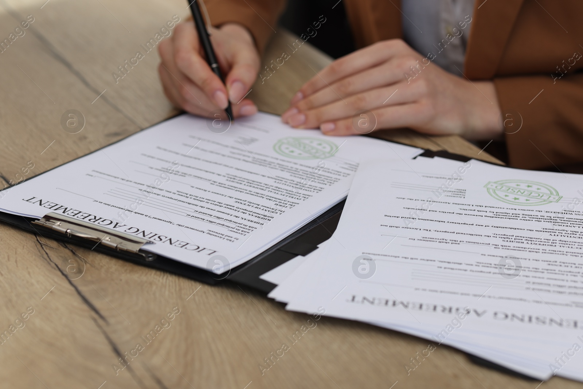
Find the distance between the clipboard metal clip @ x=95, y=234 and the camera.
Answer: 46.4 cm
